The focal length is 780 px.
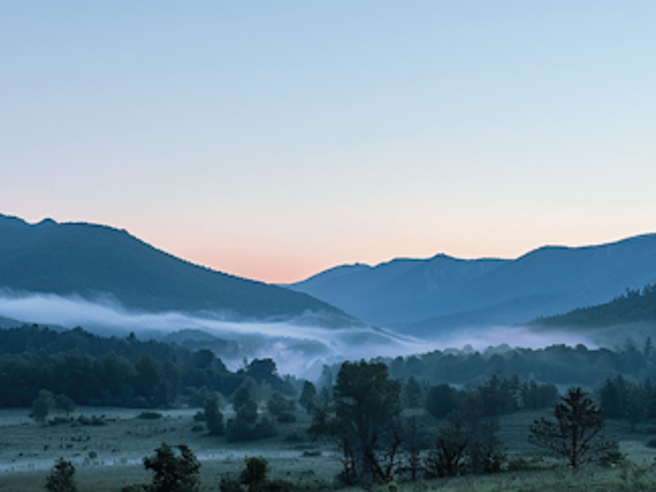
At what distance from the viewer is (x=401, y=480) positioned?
158 feet

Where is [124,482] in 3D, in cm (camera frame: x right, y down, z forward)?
(-1636, 1943, 6526)

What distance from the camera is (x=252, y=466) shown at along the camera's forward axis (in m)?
49.0

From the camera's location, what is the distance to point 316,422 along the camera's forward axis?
238ft

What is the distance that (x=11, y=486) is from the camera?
213ft

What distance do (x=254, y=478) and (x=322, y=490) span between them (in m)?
6.89

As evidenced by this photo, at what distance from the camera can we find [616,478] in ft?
93.6

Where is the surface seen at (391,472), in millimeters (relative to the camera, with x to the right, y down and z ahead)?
(4702, 16645, 56302)

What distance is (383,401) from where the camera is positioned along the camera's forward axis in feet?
249

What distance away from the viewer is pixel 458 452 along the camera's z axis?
169 ft

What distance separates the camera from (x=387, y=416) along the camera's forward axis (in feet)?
252

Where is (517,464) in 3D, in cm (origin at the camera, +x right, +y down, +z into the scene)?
(1278, 1483, 5110)

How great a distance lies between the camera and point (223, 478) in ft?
170
